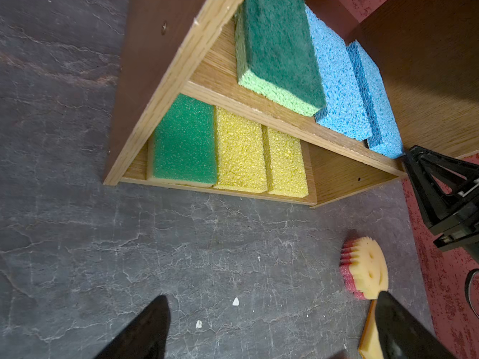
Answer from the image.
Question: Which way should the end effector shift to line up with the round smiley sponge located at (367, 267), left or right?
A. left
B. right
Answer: B. right

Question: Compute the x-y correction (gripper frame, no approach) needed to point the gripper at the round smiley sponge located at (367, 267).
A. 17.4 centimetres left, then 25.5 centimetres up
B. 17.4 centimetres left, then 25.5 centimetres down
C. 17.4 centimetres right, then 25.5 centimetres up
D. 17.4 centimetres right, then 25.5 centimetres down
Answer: D. 17.4 centimetres right, then 25.5 centimetres down

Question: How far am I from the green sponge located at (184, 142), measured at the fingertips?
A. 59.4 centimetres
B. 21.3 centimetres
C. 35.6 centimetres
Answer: B. 21.3 centimetres

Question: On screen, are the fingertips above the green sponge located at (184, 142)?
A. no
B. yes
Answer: A. no

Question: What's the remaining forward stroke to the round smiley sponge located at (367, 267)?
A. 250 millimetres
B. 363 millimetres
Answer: A. 250 millimetres

